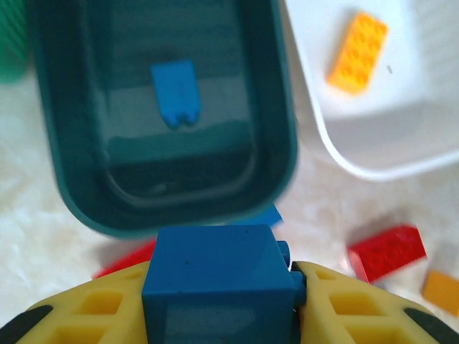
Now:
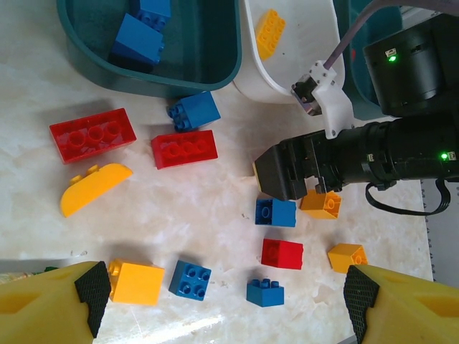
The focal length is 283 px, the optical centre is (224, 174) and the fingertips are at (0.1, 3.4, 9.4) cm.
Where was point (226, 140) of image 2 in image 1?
[302, 226]
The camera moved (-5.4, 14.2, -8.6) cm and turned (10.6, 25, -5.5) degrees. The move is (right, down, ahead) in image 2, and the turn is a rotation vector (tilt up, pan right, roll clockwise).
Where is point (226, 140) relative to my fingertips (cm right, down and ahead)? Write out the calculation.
Match in image 1: (302, 226)
Lens distortion: small
Corrected for the turn = (302, 226) rotated by (-10.6, -25, 5.5) degrees = (169, 283)
Shift in y = 283 - 140 = 143 px
Pixels from centre = 283 - 174 = 109 px
Depth = (focal length * move down - pixels from centre * move ahead) / shift = (283 * 14.2 - 109 * (-8.6)) / 143 = (4018.6 - (-937.4)) / 143 = 4956 / 143 = 34.7 cm
Right of the camera = (x - centre x) * depth / focal length = (226 - 224) * 34.7 / 283 = 0.2 cm
Down from the camera = (y - centre y) * depth / focal length = (140 - 174) * 34.7 / 283 = -4.2 cm
Offset = (right, down, depth) - fingertips = (0.2, -4.2, 34.7) - (0.1, 3.4, 9.4) = (0.1, -7.6, 25.3) cm
Would the fingertips close on that exact spot? no
